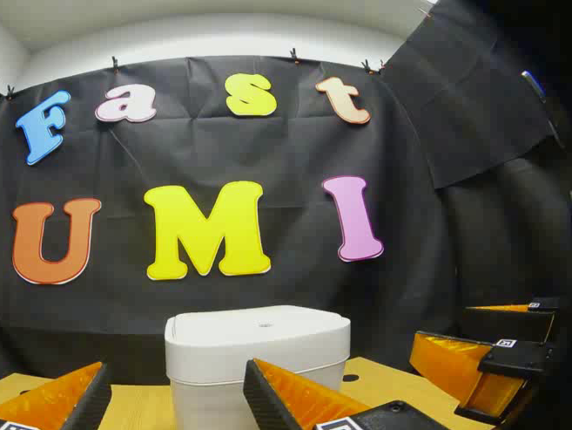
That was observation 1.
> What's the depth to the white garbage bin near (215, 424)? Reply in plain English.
Its depth is about 183 millimeters.
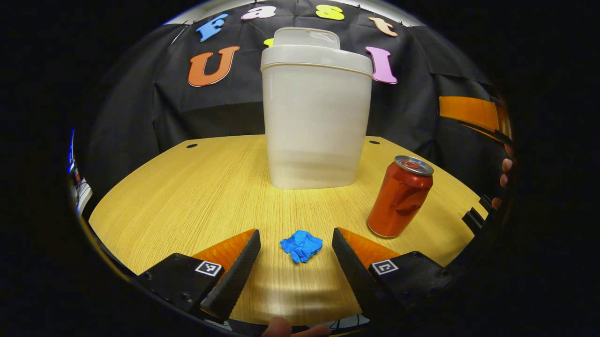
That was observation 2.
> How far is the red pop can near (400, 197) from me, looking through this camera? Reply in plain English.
The red pop can near (400, 197) sits about 142 millimeters away.
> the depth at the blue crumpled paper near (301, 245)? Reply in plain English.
Close to 157 millimeters.
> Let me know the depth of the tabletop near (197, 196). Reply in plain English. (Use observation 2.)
It's 255 millimeters away.
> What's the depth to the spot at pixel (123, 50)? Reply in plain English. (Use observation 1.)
It's about 943 millimeters away.
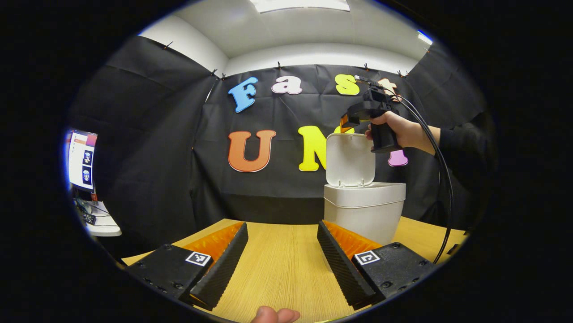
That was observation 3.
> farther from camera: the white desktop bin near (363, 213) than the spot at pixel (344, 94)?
No.
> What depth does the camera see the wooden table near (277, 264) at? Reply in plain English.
That's 332 millimeters.
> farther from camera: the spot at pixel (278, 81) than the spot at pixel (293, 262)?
Yes.
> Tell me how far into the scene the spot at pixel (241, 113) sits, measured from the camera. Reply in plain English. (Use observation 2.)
Approximately 662 millimeters.
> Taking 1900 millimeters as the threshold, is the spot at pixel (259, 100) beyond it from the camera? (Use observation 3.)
No.
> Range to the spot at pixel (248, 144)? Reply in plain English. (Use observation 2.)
Maybe 579 millimeters.
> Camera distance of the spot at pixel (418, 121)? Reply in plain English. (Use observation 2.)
593 millimeters from the camera.
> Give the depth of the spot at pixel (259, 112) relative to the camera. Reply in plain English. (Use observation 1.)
Roughly 938 millimeters from the viewpoint.
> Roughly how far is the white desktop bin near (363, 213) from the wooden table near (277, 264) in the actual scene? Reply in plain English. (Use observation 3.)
306 millimeters or so.
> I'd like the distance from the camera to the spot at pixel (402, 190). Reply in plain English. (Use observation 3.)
Roughly 249 millimeters.
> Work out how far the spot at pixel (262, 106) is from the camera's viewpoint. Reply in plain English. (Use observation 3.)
Looks like 893 millimeters.
